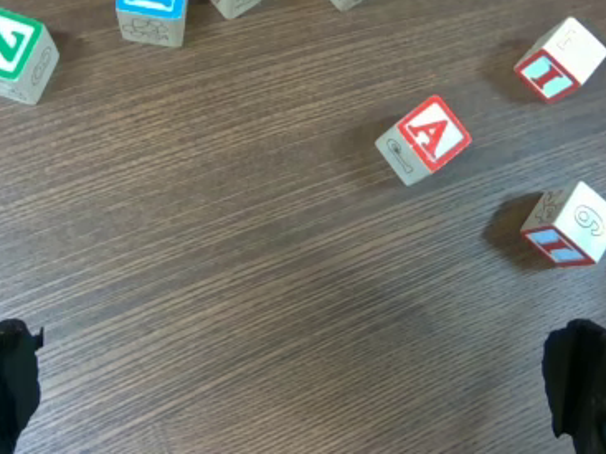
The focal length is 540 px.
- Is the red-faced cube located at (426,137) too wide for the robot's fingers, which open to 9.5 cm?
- no
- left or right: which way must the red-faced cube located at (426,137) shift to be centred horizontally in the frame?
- left
